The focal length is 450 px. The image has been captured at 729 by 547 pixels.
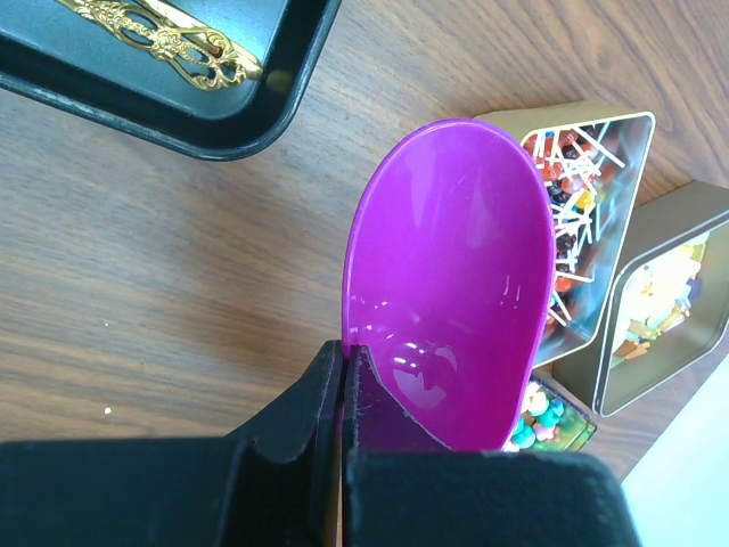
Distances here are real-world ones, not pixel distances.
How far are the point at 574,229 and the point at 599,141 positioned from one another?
2.60 inches

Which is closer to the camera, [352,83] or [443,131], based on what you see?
[443,131]

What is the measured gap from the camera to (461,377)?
0.540 ft

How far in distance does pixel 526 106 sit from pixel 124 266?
0.870ft

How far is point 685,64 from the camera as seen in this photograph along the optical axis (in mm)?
344

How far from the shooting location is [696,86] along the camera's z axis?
0.361m

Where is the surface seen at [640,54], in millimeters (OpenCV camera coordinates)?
(195, -162, 318)

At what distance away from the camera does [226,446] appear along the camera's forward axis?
33mm

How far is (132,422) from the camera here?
274 mm

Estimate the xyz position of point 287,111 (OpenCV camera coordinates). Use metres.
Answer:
(-0.039, -0.077, 0.206)

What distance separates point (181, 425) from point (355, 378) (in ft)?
0.766

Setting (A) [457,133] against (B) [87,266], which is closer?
(A) [457,133]

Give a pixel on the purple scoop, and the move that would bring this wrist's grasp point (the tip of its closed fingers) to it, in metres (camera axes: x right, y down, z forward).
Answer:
(456, 274), offset (0.037, -0.025, 0.005)

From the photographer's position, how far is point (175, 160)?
21.8 cm

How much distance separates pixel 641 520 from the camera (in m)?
0.746

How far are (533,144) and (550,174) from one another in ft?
0.105

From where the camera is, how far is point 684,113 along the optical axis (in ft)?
1.214

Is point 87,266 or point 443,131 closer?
point 443,131
